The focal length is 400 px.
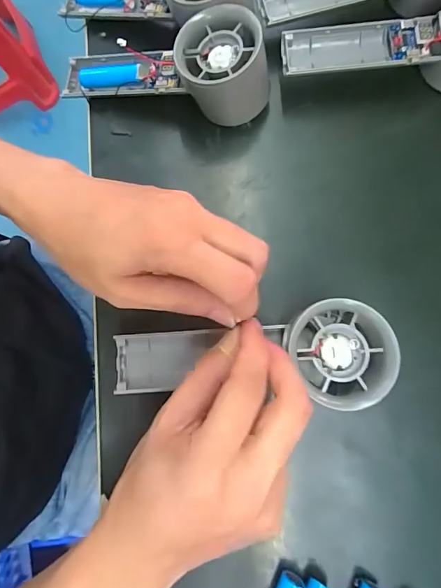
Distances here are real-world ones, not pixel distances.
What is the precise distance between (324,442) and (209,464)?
131 mm

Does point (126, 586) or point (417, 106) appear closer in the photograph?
point (126, 586)

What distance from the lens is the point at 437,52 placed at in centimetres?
25.4

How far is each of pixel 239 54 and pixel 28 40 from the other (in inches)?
41.09

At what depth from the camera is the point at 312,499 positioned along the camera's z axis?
0.276 metres

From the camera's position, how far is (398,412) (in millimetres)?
284

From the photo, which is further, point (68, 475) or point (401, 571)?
point (68, 475)

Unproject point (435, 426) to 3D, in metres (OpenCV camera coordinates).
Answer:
(0.140, 0.083, 0.279)

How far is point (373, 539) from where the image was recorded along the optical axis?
26.9 centimetres

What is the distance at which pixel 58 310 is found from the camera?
422 millimetres

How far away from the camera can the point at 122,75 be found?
0.903 ft

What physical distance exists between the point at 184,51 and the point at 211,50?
1.8 cm

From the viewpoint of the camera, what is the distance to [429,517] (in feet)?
0.880

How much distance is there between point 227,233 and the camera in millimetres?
203

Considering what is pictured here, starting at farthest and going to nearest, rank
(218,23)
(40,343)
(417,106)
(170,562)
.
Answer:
(40,343)
(417,106)
(218,23)
(170,562)

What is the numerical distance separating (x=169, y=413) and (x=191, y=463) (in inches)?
1.36

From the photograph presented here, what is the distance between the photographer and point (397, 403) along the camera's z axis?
28.4cm

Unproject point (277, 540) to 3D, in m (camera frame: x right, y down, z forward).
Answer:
(0.034, 0.147, 0.268)

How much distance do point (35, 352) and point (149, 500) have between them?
0.258 meters

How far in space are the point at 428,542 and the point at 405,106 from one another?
0.297 meters

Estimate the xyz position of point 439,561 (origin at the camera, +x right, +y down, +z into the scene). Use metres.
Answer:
(0.129, 0.154, 0.262)

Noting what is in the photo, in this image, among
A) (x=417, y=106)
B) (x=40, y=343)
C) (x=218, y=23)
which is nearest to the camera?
(x=218, y=23)
